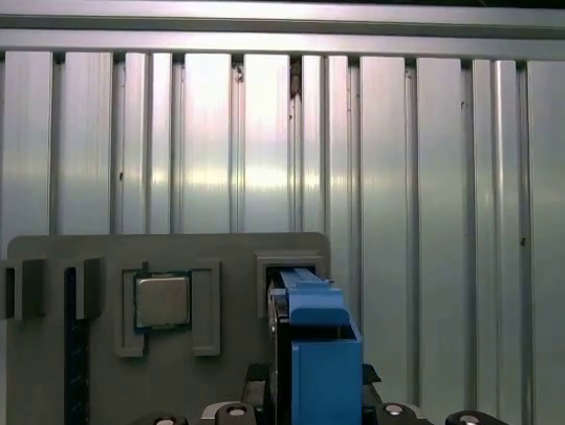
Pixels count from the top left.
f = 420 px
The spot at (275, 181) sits 0.282 m from the camera.
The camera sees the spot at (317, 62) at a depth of 0.287 m.
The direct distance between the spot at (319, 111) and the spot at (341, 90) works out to 0.021 m.
